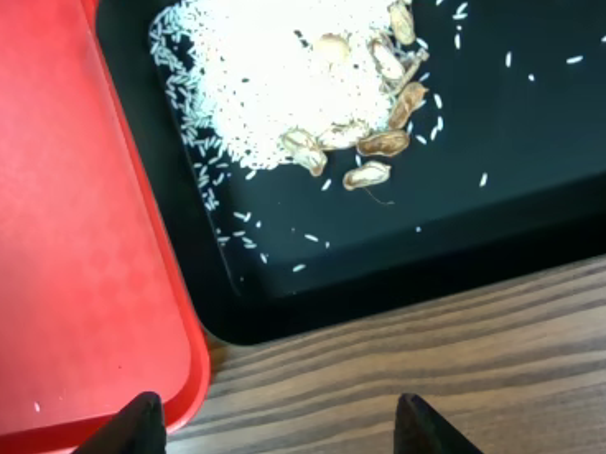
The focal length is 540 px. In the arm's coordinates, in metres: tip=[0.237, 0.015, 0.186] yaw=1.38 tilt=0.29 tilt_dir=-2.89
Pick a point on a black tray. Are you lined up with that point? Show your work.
Black tray: pixel (588, 140)
Spot straight below the gripper: (327, 229)
Gap right in the picture ≈ 0.126 m
Gap up in the picture ≈ 0.048 m
Picture right, in the arm's axes = (cos(yaw), sin(yaw)) = (cos(1.38), sin(1.38)) = (0.190, 0.982)
Picture up, in the arm's axes = (-sin(yaw), cos(yaw)) = (-0.982, 0.190)
Move = gap right × picture right + gap up × picture up = 0.126 × (0.190, 0.982) + 0.048 × (-0.982, 0.190) = (-0.023, 0.133) m
Target = tip + move = (0.237, 0.015) + (-0.023, 0.133) = (0.214, 0.148) m
Distance to move = √((-0.023)² + 0.133²) = 0.135 m
Lined up (within 0.02 m)? 0.135 ≥ 0.02, so no
